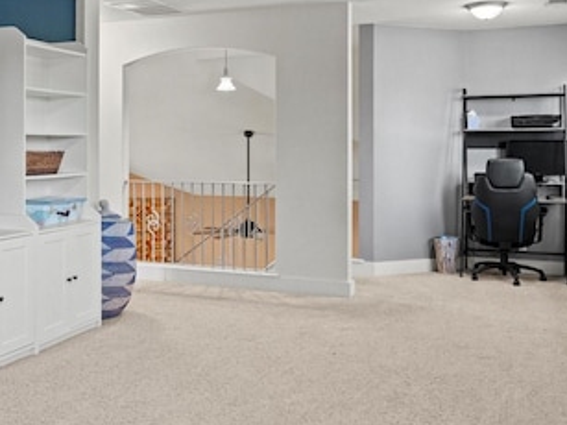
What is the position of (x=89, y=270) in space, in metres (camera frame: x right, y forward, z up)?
(-1.33, 5.05, -0.39)

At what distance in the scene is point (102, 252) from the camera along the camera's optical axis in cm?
535

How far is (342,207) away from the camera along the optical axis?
6.34 meters

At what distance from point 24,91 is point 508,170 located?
4354 mm

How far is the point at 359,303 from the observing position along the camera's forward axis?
20.2ft

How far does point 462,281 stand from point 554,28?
2664 mm

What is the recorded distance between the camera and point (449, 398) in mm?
3918

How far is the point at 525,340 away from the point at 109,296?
2.83m

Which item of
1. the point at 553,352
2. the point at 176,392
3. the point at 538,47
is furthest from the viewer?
the point at 538,47

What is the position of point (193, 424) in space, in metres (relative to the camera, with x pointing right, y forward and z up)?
(-0.42, 3.48, -0.96)

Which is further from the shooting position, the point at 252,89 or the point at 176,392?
the point at 252,89

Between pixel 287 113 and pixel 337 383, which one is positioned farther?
pixel 287 113

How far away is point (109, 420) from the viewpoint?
11.4 feet

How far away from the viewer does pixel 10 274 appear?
4278mm

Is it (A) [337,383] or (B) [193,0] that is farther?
(B) [193,0]

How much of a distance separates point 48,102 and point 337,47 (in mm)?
2464

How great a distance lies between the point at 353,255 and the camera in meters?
8.12

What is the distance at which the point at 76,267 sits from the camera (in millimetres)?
4925

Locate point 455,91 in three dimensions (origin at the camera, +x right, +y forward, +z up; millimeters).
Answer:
(1743, 7755, 1248)

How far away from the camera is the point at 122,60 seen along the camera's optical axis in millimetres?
6977

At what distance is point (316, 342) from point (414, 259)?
119 inches

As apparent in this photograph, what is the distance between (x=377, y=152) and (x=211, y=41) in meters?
2.04

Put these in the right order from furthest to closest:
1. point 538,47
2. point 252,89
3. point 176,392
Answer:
point 252,89, point 538,47, point 176,392
